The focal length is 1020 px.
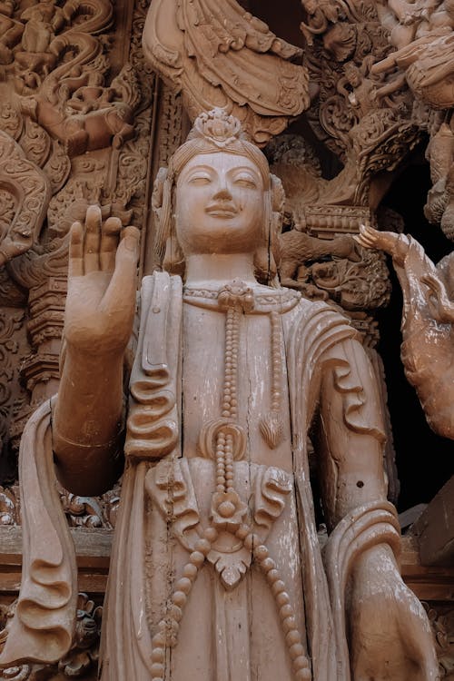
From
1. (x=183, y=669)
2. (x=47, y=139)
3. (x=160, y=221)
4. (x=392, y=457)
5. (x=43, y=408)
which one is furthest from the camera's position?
(x=47, y=139)

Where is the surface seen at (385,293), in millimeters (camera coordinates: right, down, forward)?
(769, -227, 4953)

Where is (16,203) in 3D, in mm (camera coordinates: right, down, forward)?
(-1068, -694, 5184)

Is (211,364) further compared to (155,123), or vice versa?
(155,123)

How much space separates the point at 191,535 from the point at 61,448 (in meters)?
0.50

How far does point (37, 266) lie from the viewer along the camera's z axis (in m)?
4.94

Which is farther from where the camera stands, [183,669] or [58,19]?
[58,19]

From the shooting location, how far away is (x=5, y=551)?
3.51m

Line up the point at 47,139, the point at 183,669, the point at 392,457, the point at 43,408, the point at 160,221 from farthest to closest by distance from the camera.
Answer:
the point at 47,139, the point at 392,457, the point at 160,221, the point at 43,408, the point at 183,669

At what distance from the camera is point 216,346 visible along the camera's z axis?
126 inches

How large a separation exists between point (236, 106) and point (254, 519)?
8.91 ft

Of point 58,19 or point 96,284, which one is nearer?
point 96,284

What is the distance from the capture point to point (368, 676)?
2734 mm

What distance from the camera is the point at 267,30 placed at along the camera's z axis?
16.7ft

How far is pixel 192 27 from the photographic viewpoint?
4.98m

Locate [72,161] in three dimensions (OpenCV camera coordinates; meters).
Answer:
(-0.82, -0.95, 5.43)

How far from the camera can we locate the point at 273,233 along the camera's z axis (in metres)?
3.66

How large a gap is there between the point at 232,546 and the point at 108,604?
37 cm

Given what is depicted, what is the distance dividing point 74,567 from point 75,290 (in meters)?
0.76

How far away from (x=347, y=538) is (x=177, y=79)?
2.89 metres

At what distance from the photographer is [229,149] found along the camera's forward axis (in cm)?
361

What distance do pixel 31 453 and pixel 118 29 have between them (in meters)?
3.71

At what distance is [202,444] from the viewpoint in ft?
9.57
